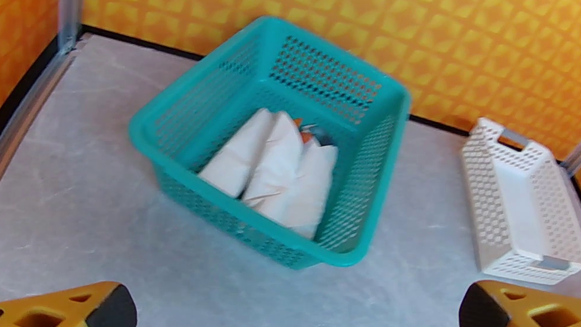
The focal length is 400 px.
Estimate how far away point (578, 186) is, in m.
0.803
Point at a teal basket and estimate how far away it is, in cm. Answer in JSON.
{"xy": [275, 66], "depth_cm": 64.6}
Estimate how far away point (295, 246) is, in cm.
33.1
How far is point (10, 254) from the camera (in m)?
0.310
